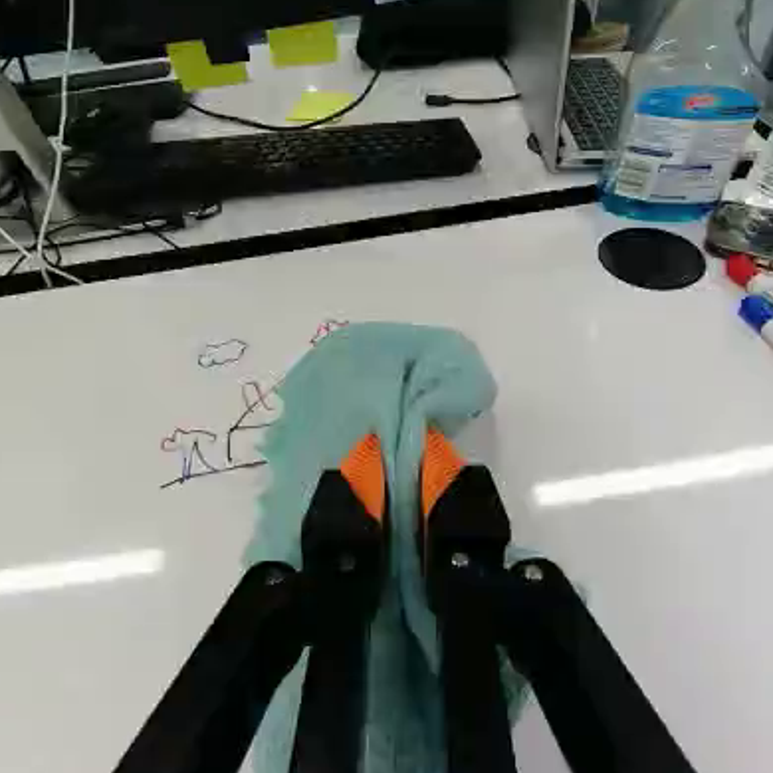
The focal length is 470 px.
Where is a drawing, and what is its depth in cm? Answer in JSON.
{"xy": [219, 353], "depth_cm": 38.9}
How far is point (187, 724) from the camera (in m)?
0.09
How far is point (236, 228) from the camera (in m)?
0.49
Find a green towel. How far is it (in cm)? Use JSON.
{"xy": [387, 379], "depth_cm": 20.4}
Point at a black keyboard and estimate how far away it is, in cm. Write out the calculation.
Pixel: (157, 181)
Endpoints: (66, 194), (470, 135)
Span in the image = √((470 − 66)² + (194 − 135)²) = 408 px
True span ≈ 44.3 cm
Depth = focal length × true span / span in the image = 470 × 44.3 / 408 = 51.0 cm
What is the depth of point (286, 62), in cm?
54.3
